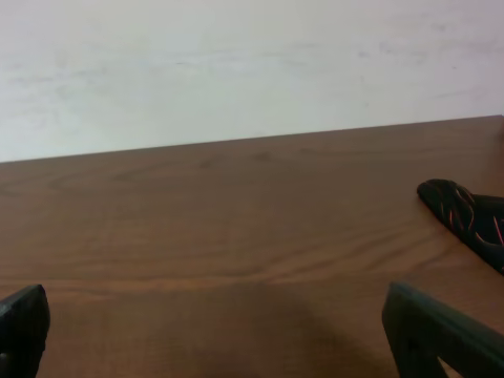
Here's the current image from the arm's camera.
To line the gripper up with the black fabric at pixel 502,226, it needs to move 29.2 centimeters right.
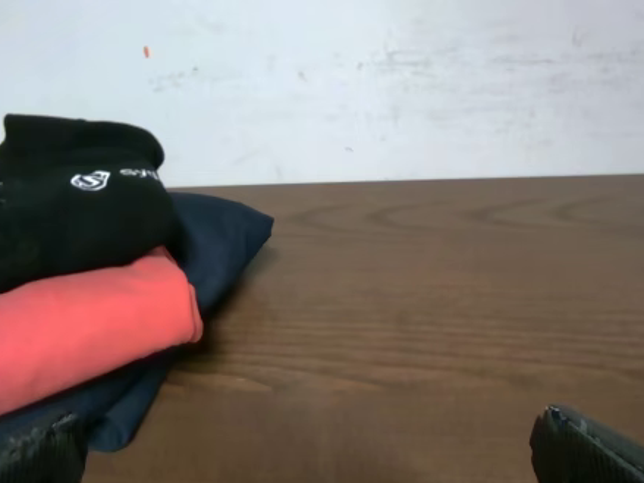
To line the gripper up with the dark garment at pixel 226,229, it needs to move 6.8 centimeters left.
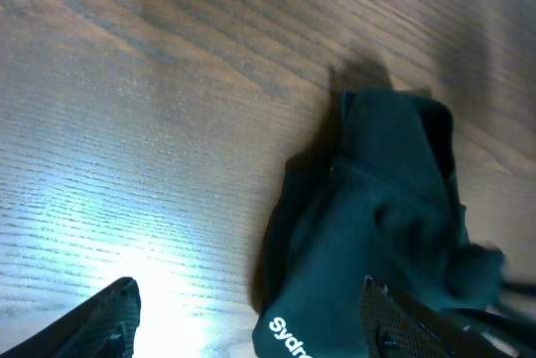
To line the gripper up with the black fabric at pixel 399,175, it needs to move 10.9 centimeters right.
